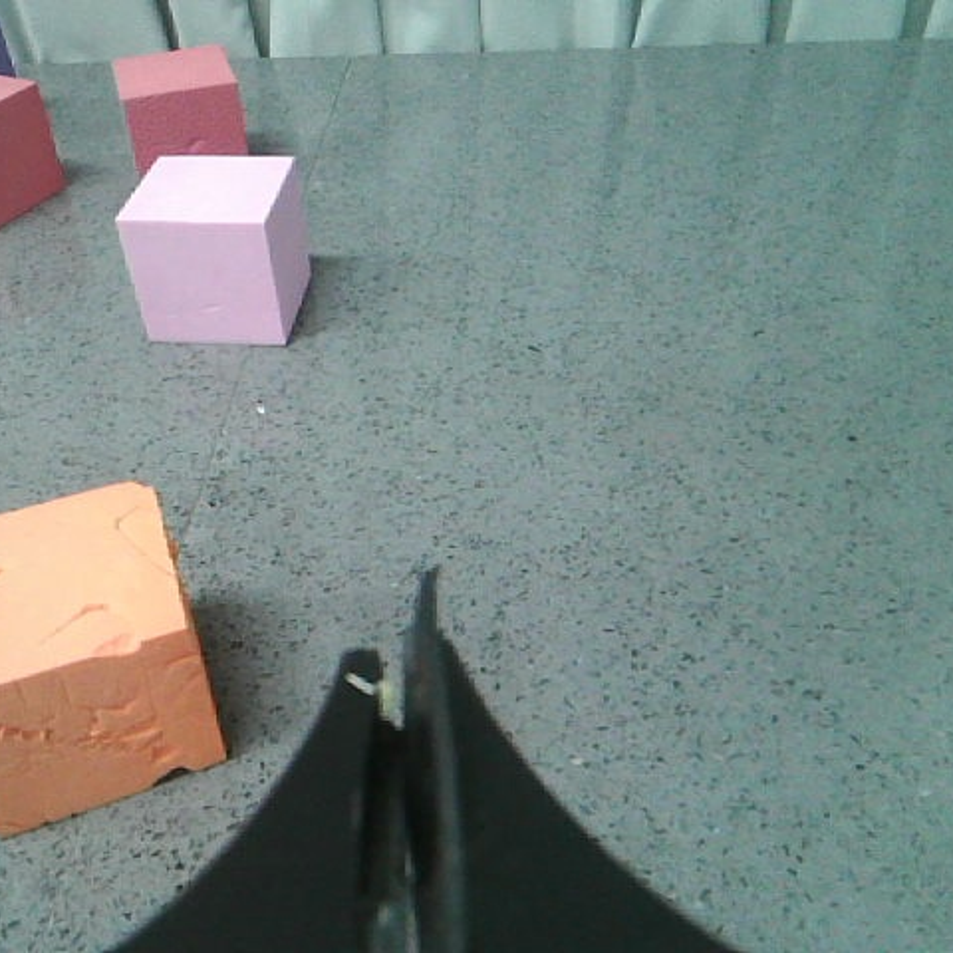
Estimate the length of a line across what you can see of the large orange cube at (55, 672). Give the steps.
Actual size ≈ 8.3 cm
Endpoints: (14, 511), (91, 809)
Apparent size = sqrt((91 - 14)^2 + (809 - 511)^2) = 308 px
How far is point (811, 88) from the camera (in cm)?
60.5
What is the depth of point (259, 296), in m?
0.41
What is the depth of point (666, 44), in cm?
67.4
